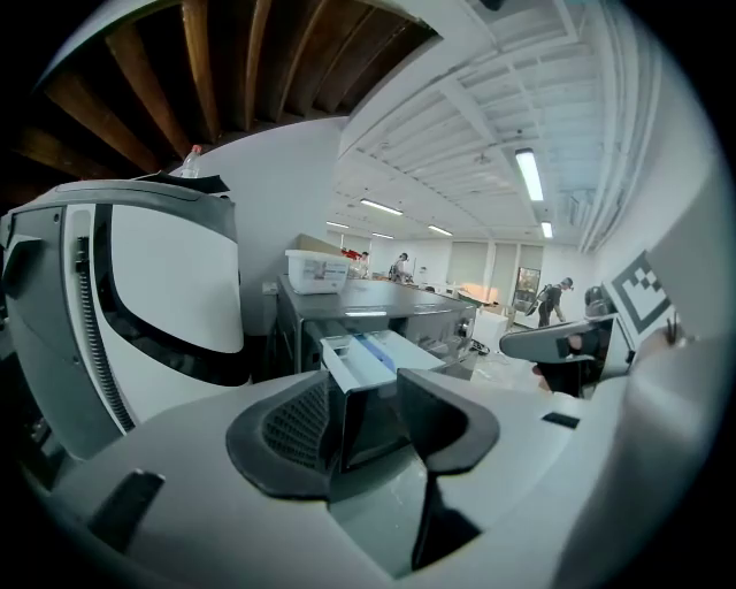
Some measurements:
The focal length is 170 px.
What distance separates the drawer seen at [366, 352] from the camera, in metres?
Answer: The camera is 0.27 m from the drawer seen at [366, 352].
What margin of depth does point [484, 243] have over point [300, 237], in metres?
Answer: By about 3.16 m.
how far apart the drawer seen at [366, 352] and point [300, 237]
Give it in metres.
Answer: Around 1.50 m, point to point.
